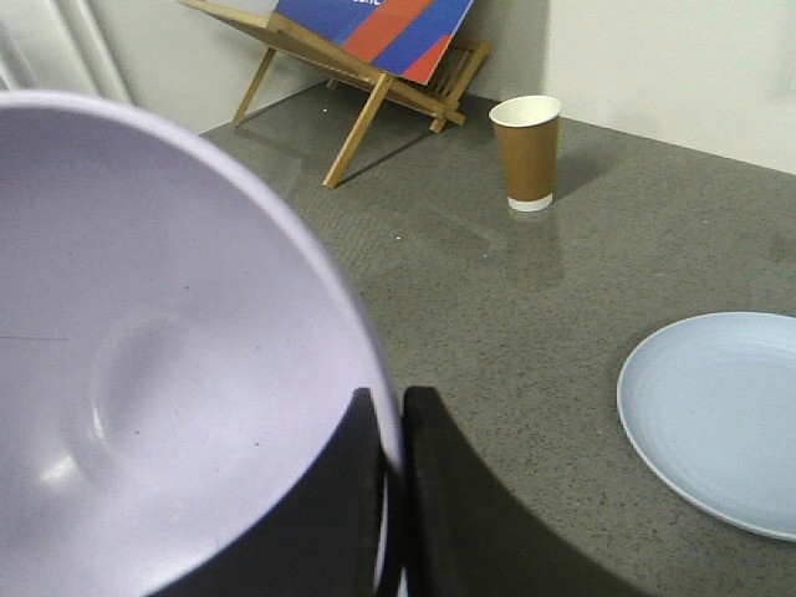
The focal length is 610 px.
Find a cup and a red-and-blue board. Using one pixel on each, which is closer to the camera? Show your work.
Cup: at (524, 121), depth ≈ 81.0 cm
Red-and-blue board: at (402, 36), depth ≈ 92.1 cm
Comparison: 81.0 < 92.1
Answer: cup
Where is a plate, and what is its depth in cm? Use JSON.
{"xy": [709, 384], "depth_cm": 53.3}
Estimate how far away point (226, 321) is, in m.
0.15
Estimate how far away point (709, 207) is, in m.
0.76
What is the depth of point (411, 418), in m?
0.10
